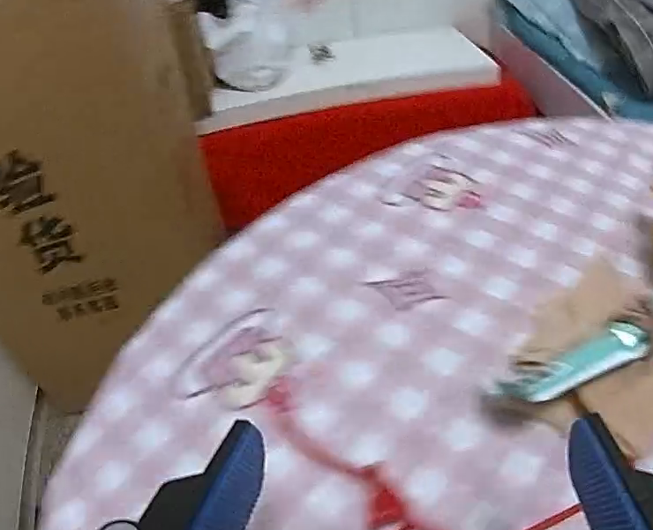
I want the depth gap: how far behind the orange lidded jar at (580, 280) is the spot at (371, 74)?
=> Orange lidded jar not found
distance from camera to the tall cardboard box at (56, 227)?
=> Roughly 0.767 meters
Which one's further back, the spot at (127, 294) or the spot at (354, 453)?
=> The spot at (127, 294)
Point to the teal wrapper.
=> (621, 347)
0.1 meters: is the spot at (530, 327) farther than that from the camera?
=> Yes
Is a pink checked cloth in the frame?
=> Yes
